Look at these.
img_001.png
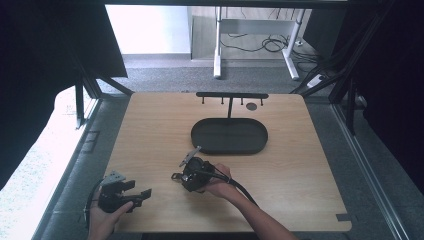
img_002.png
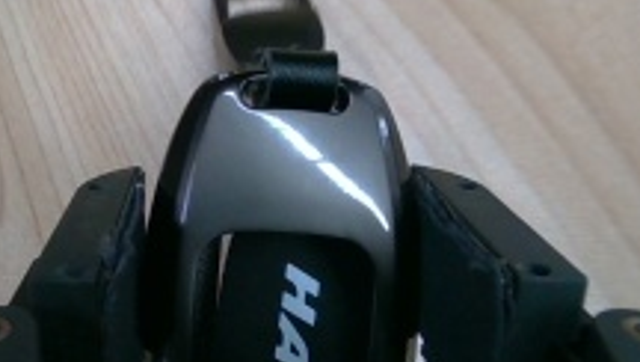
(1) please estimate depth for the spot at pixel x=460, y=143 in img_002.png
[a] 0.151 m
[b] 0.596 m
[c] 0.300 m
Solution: a
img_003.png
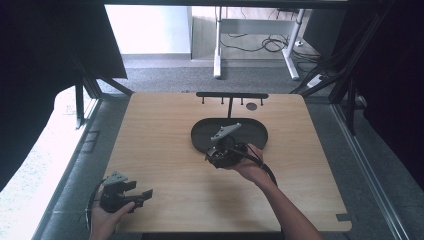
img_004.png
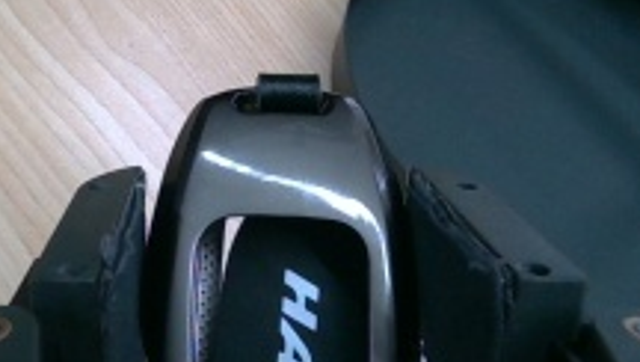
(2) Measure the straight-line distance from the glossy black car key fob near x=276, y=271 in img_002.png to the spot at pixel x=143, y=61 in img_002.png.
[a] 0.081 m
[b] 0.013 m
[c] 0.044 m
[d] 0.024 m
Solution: a
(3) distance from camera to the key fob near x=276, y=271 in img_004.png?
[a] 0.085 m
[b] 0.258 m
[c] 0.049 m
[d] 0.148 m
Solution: a
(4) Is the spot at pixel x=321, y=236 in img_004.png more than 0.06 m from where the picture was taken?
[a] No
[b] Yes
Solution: b
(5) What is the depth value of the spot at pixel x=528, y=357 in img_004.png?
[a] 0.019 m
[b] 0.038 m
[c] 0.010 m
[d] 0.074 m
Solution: d
